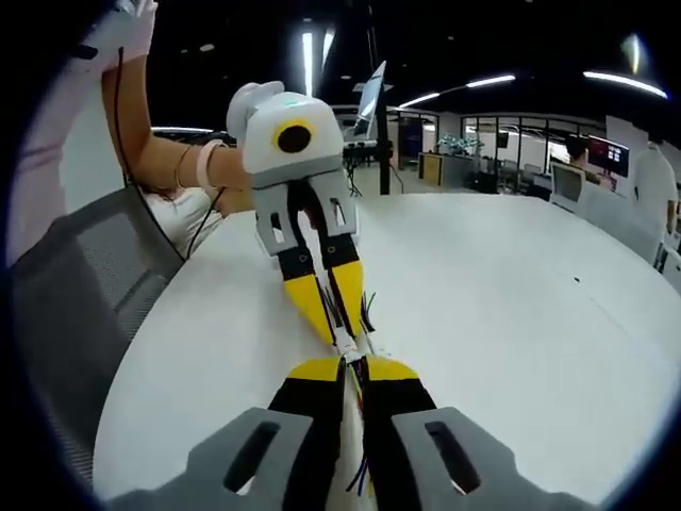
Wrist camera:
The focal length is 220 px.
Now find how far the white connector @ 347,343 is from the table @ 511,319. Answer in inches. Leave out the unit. 6.6
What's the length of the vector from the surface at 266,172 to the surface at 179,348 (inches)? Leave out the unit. 7.2
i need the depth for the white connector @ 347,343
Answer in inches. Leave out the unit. 5.4
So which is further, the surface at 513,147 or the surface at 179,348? surface at 513,147
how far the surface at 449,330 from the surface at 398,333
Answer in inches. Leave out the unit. 1.8
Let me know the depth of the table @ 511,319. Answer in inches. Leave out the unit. 6.7
